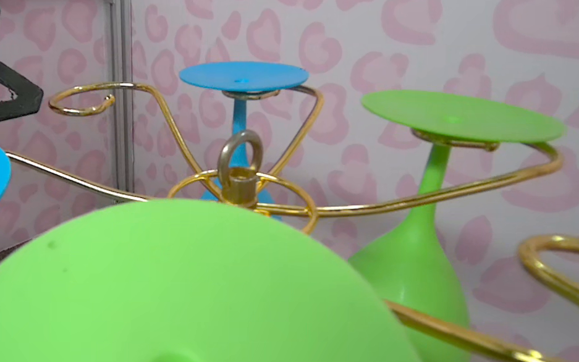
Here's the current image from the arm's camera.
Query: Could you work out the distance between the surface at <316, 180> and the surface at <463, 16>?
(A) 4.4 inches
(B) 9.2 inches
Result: B
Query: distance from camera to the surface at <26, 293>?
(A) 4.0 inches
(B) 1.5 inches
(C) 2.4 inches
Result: C
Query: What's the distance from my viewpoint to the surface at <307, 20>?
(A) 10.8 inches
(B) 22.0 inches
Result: B
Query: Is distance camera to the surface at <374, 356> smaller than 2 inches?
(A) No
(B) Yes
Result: A
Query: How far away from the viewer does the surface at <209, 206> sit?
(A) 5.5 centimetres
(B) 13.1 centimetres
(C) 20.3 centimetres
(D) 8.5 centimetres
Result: D
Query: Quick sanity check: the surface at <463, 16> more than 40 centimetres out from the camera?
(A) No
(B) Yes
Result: B
